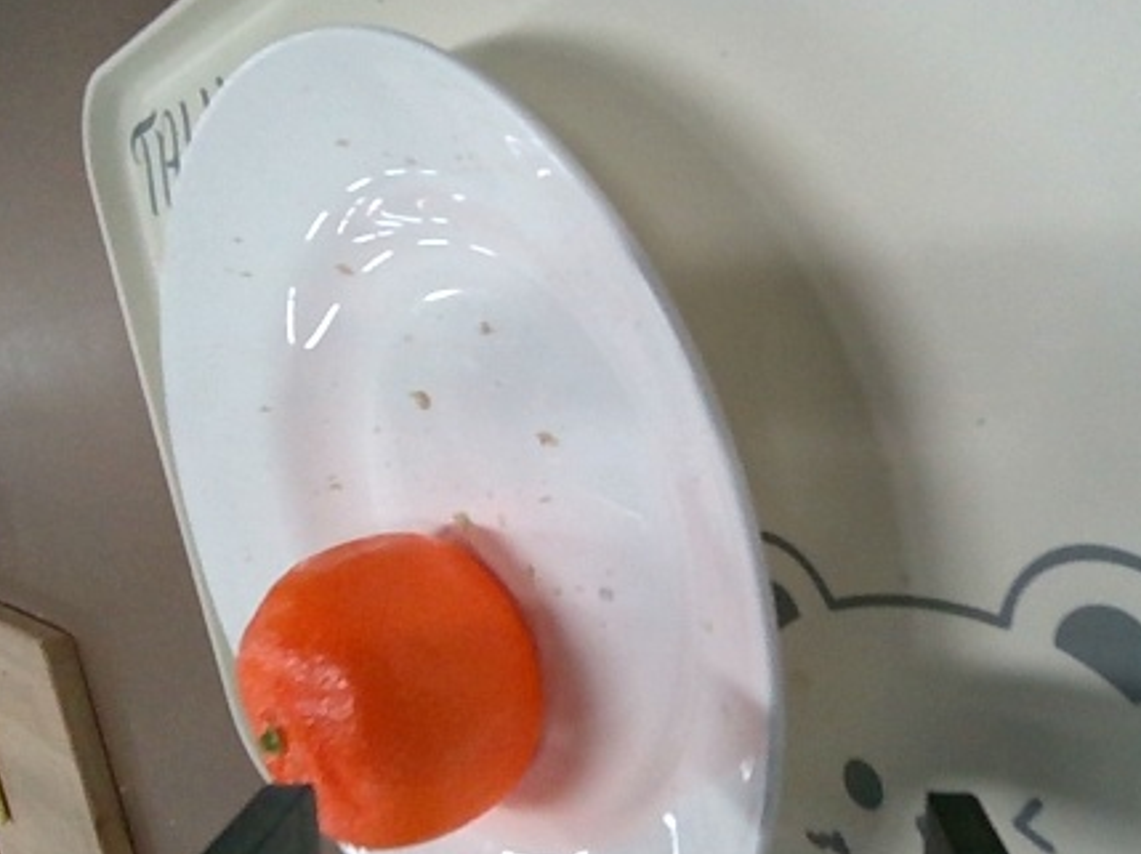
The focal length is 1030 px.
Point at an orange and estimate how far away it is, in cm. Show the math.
Pixel: (389, 687)
Edge pixels: (341, 547), (449, 830)
Span in pixels = sqrt((449 - 341)^2 + (830 - 547)^2) = 303 px
Real span ≈ 7.0 cm
Distance from the camera = focal length * real span / span in pixels = 1030 * 7.0 / 303 = 23.8 cm
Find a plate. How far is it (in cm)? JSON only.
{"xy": [456, 413], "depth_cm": 25.4}
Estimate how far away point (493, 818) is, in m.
0.275
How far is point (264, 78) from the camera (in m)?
0.228
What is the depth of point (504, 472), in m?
0.247
